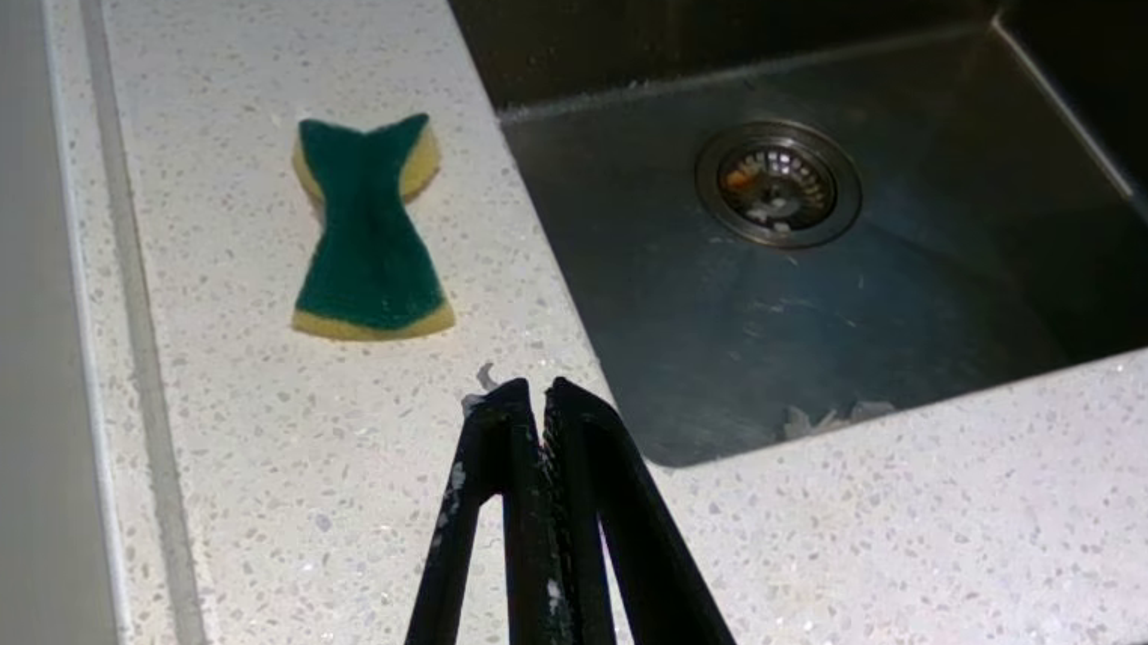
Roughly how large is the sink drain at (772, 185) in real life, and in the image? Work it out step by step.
Actual span ≈ 10.7 cm
Edge pixels: (698, 185), (859, 185)
Apparent span = 859 - 698 = 161 px
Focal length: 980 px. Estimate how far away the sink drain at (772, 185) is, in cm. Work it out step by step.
Distance = focal length × actual span / apparent span = 980 × 10.7 / 161 = 65.1 cm
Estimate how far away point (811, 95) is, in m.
0.69
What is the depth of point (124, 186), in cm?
37.8
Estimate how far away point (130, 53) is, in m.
0.41
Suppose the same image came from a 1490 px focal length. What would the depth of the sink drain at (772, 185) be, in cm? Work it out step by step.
Distance = focal length × actual span / apparent span = 1490 × 10.7 / 161 = 99.0 cm
